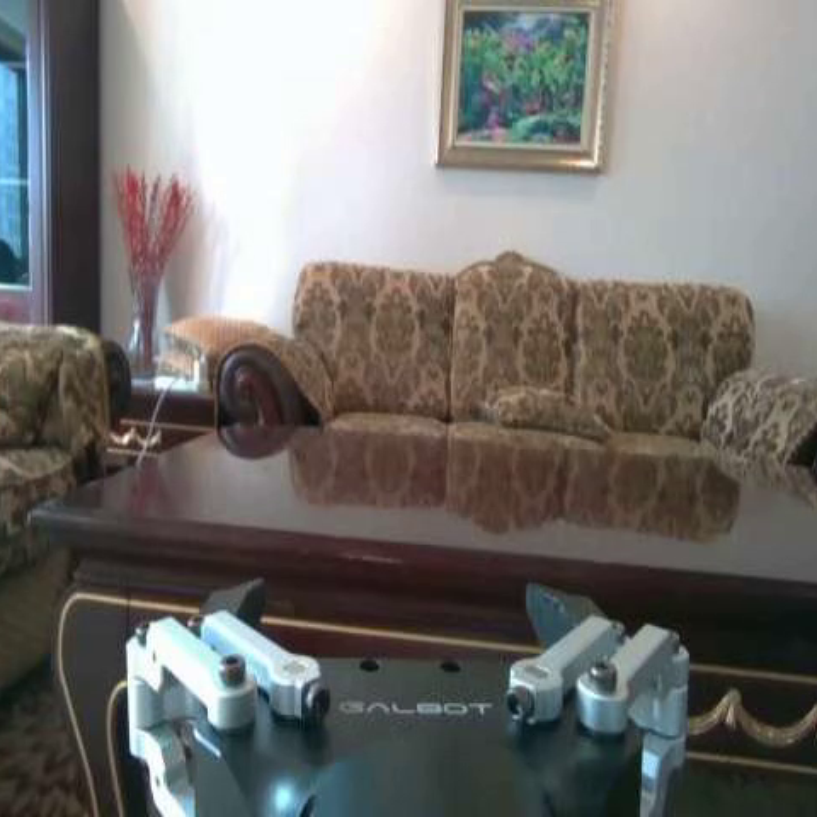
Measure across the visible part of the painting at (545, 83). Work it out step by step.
Real size ≈ 78.6 cm
Edges: (442, 78), (605, 86)
Size in pixels = √((605 − 442)² + (86 − 78)²) = 163 px
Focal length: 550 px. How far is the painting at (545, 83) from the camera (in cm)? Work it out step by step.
Depth = focal length × real size / size in pixels = 550 × 78.6 / 163 = 265.2 cm
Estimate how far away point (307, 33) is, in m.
2.791
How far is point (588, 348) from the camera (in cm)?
244.2
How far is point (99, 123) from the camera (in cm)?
291.5
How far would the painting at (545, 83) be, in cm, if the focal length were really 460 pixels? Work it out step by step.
Depth = focal length × real size / size in pixels = 460 × 78.6 / 163 = 221.8 cm
